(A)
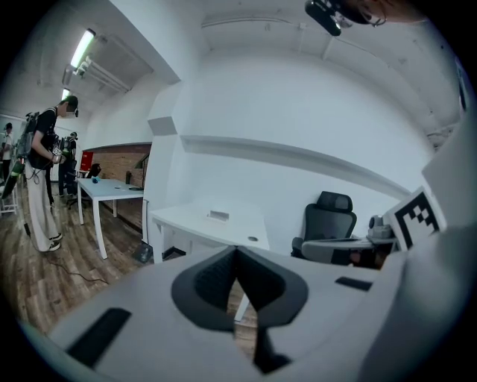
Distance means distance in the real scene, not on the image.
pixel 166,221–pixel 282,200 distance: 1034 millimetres
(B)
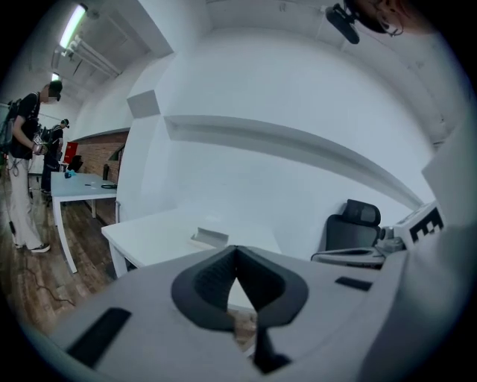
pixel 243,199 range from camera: 819 millimetres
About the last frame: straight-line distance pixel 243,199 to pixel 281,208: 291 millimetres
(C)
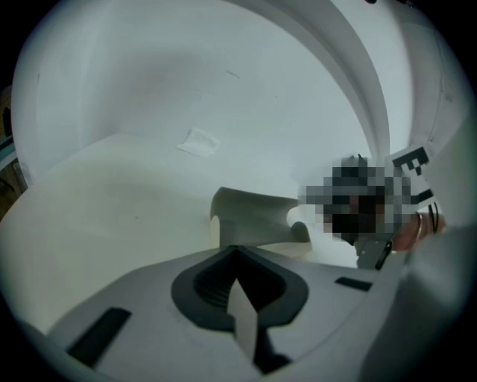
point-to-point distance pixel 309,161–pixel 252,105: 443 millimetres
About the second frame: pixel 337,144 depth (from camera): 595 millimetres
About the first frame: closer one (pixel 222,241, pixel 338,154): pixel 222,241
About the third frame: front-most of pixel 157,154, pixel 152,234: pixel 152,234
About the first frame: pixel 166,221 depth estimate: 645 millimetres
